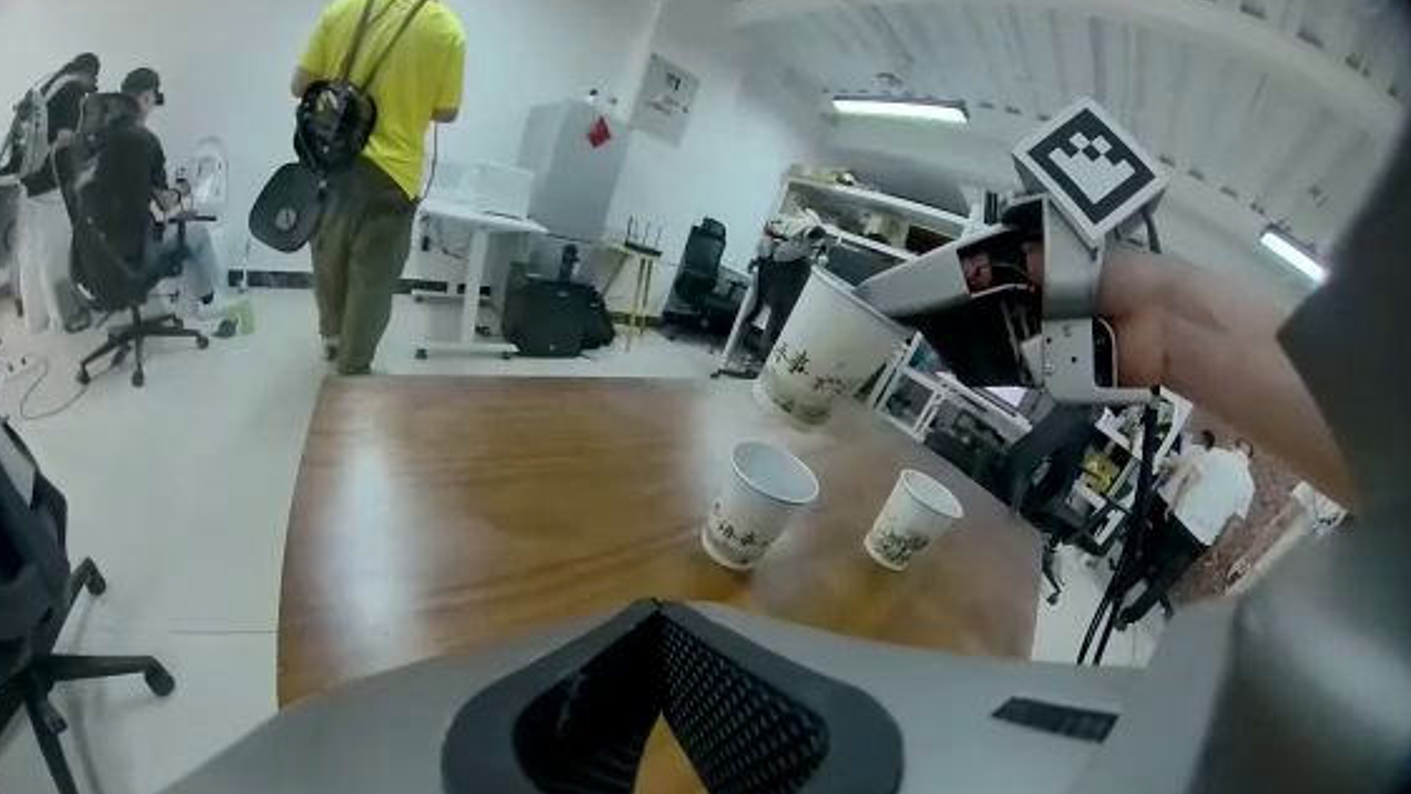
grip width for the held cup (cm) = 6.0
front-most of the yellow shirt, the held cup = held cup
